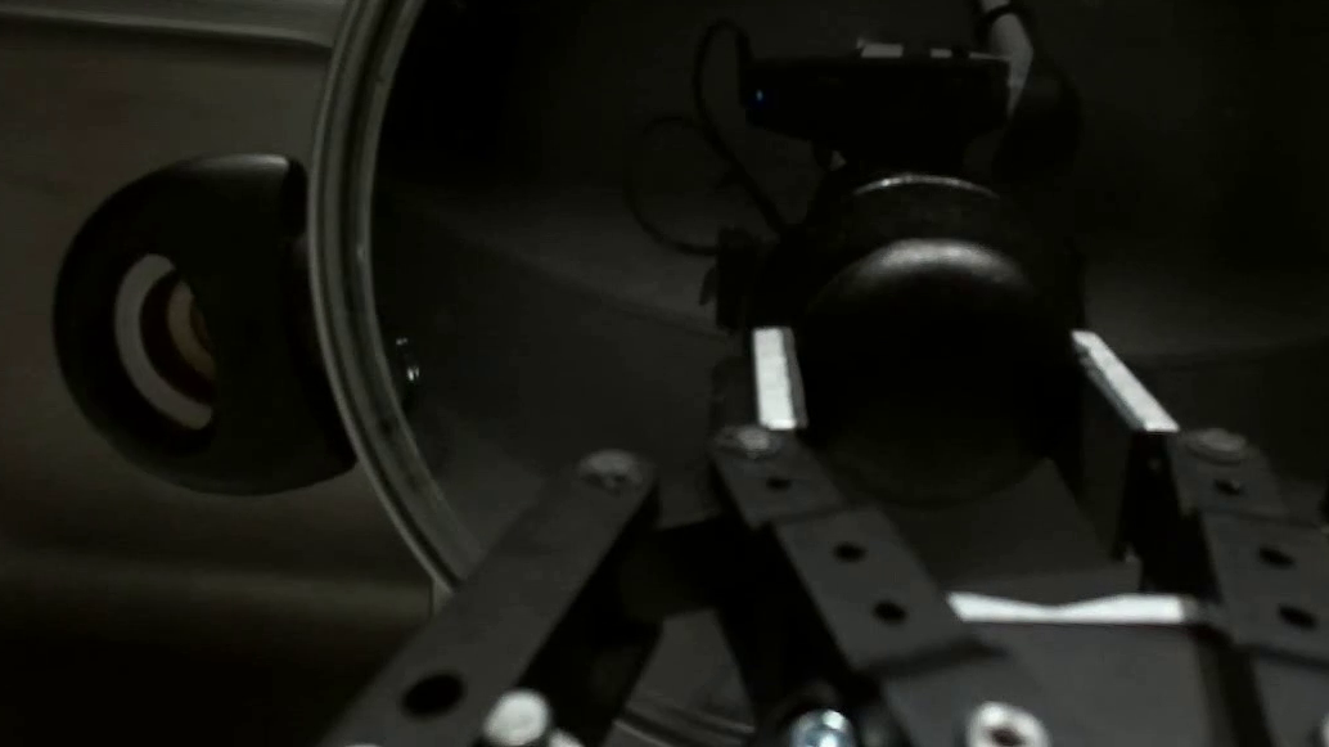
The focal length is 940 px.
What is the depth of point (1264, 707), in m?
0.075
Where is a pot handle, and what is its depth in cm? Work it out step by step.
Location: (194, 250)
Opposite edges: (164, 169), (220, 493)
Apparent size = sqrt((220 - 164)**2 + (493 - 169)**2) = 329 px
Actual size ~ 7.8 cm
Distance from the camera = focal length * actual size / apparent size = 940 * 7.8 / 329 = 22.3 cm
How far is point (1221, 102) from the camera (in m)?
0.219
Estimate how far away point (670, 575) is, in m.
0.116
